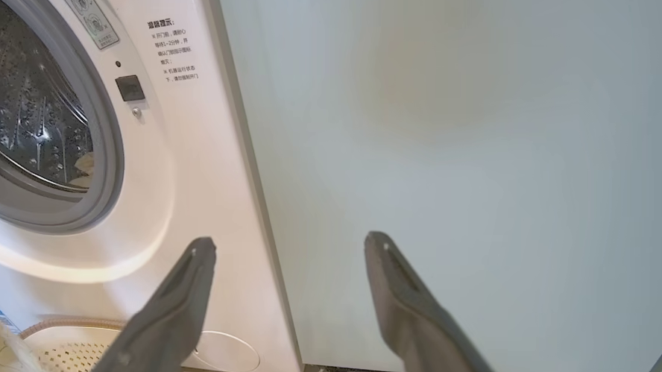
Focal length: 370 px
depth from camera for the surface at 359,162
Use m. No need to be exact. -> I'd estimate 0.32 m.
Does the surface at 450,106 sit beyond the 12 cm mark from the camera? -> yep
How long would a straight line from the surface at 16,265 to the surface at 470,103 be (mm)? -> Approximately 623 mm.
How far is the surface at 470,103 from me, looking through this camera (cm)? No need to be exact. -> The surface at 470,103 sits about 28 cm away.
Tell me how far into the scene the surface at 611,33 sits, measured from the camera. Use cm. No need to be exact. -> That's 25 cm.
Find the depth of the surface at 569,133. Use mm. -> Around 287 mm.
